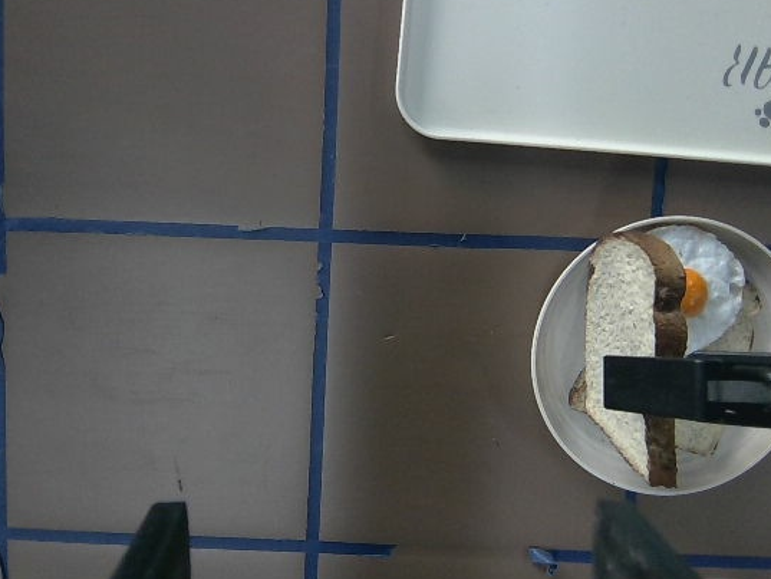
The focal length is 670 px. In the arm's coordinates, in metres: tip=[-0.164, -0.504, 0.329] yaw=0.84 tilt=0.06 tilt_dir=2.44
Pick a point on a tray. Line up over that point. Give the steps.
Tray: pixel (586, 40)
Going straight down, the gripper lands at: (355, 334)
Error right in the image ≈ 0.166 m
Error up in the image ≈ 0.208 m
Image right, in the arm's axes = (cos(yaw), sin(yaw)) = (cos(0.84), sin(0.84)) = (0.667, 0.745)
Image up, in the arm's axes = (-sin(yaw), cos(yaw)) = (-0.745, 0.667)
Move = error right × image right + error up × image up = 0.166 × (0.667, 0.745) + 0.208 × (-0.745, 0.667) = (-0.044, 0.262) m
Target = tip + move = (-0.164, -0.504) + (-0.044, 0.262) = (-0.208, -0.242) m
Distance to move = √((-0.044)² + 0.262²) = 0.266 m
Already lined up (within 0.02 m)? 0.266 ≥ 0.02, so no
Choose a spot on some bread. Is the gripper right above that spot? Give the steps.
Bread: pixel (635, 319)
Going straight down, the gripper lands at: (355, 334)
Error right in the image ≈ 0.174 m
Error up in the image ≈ 0.017 m
Image right, in the arm's axes = (cos(yaw), sin(yaw)) = (cos(0.84), sin(0.84)) = (0.667, 0.745)
Image up, in the arm's axes = (-sin(yaw), cos(yaw)) = (-0.745, 0.667)
Move = error right × image right + error up × image up = 0.174 × (0.667, 0.745) + 0.017 × (-0.745, 0.667) = (0.103, 0.141) m
Target = tip + move = (-0.164, -0.504) + (0.103, 0.141) = (-0.061, -0.363) m
Distance to move = √(0.103² + 0.141²) = 0.175 m
Lined up (within 0.02 m)? 0.175 ≥ 0.02, so no
